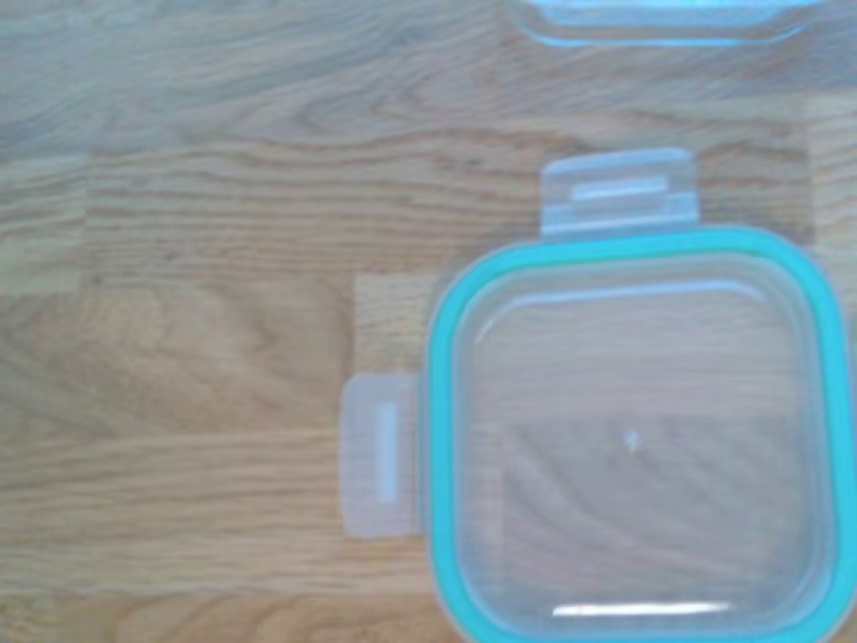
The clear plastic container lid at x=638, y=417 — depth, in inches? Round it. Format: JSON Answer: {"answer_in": 10}
